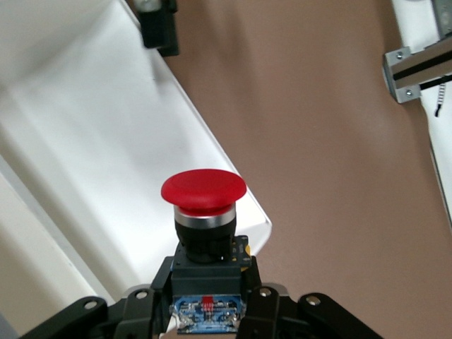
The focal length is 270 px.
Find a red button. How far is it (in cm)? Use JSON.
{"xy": [201, 192], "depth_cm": 12.4}
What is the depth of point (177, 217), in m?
0.129
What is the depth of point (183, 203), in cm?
12.2
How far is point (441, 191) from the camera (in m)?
0.447
